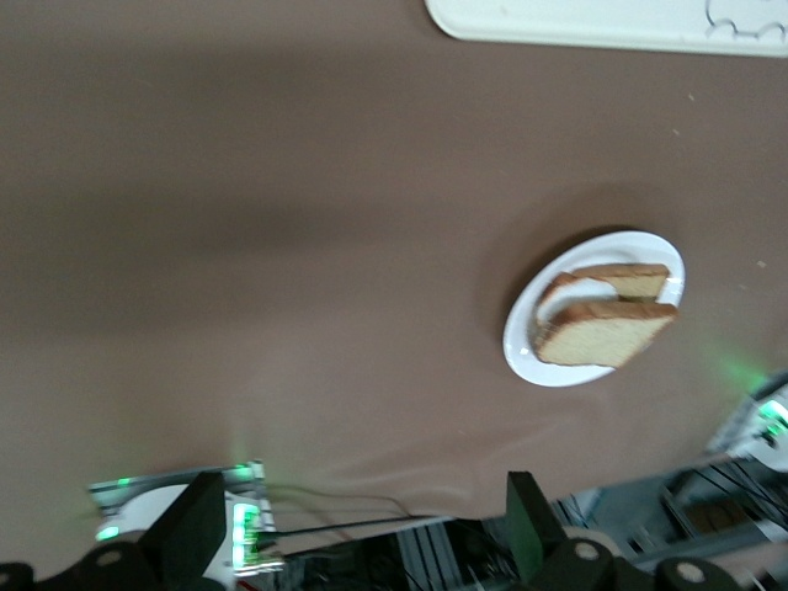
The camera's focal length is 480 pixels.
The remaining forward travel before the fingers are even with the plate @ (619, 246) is 34 centimeters.
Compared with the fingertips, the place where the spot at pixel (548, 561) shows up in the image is lower.
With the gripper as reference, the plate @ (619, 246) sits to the right.
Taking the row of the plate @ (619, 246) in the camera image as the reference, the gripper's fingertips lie below it.
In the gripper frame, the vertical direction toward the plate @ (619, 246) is up.
